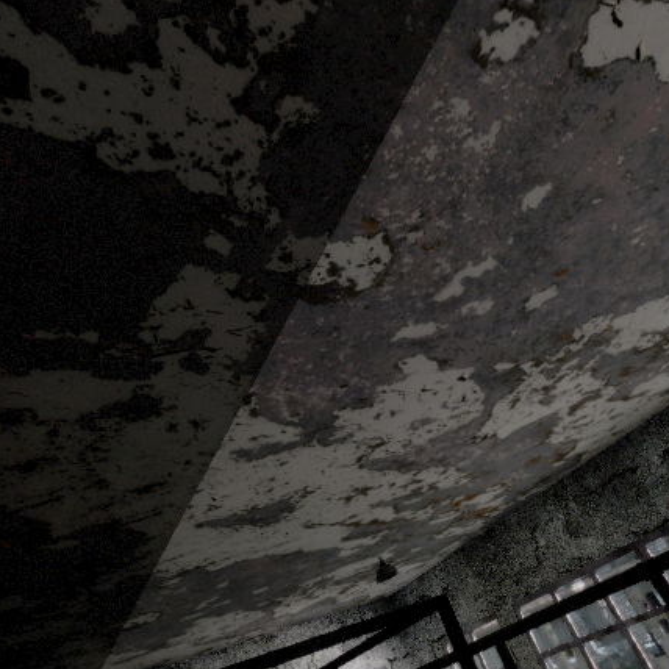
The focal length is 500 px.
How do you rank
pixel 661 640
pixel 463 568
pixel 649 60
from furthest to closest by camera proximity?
pixel 661 640, pixel 463 568, pixel 649 60

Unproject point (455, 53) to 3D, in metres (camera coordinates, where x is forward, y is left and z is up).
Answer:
(2.64, -0.64, 1.47)

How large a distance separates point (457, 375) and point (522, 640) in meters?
10.3

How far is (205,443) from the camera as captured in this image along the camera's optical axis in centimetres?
489

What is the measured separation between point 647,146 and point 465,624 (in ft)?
46.1

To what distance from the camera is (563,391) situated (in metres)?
7.02

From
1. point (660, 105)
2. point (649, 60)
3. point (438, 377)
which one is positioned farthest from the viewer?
point (438, 377)

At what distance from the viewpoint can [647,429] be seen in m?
9.86

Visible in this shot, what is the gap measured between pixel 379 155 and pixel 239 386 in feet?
7.57

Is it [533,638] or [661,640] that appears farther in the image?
[661,640]

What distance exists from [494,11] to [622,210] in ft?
7.78

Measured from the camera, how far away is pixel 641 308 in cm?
574

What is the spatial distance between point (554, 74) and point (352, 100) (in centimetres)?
126

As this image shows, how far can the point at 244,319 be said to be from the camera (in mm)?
3710

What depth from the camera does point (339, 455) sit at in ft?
20.3

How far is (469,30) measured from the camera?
2.57 metres

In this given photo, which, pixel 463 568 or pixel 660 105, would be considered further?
pixel 463 568

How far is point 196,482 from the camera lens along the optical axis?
17.9 ft

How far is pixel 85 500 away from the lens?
16.4ft

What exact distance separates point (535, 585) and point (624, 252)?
1029 cm

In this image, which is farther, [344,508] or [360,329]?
[344,508]

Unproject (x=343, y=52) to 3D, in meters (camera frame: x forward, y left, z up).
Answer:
(2.46, -0.05, 1.36)

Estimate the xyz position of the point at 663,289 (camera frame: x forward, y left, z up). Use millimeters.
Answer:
(5548, -3782, 500)
